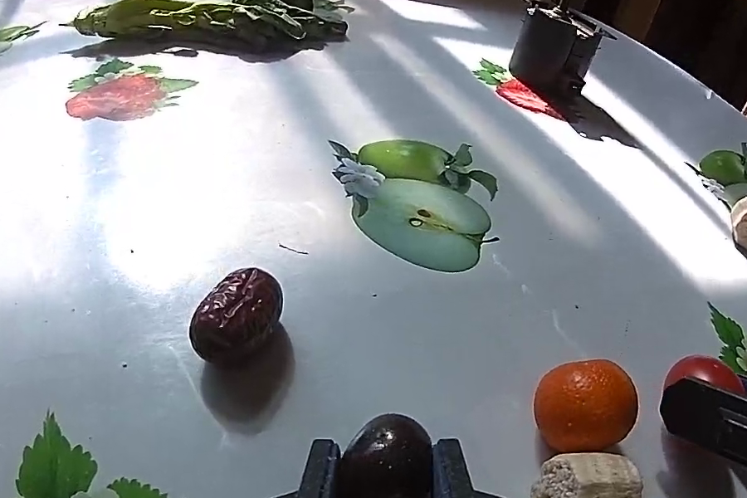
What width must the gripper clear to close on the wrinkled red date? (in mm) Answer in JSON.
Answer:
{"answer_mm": 21}
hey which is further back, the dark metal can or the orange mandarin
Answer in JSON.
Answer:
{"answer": "dark metal can"}
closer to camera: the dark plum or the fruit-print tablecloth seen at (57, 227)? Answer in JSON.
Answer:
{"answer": "dark plum"}
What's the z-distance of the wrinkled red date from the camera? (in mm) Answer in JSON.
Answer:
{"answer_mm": 131}
